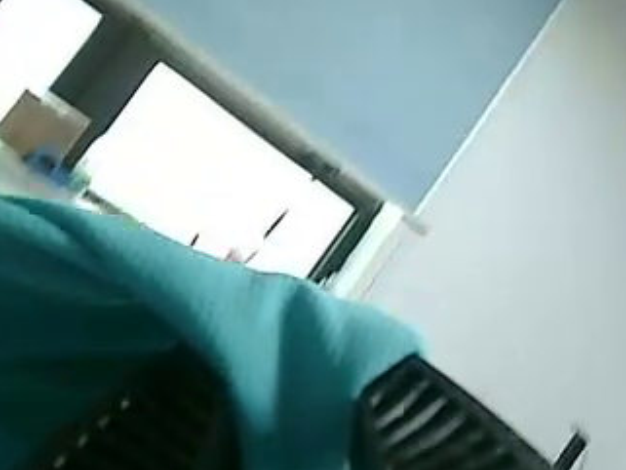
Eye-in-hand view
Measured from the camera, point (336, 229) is 8.9 ft away.
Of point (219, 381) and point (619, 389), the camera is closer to point (219, 381).
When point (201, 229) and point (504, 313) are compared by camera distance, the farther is point (504, 313).
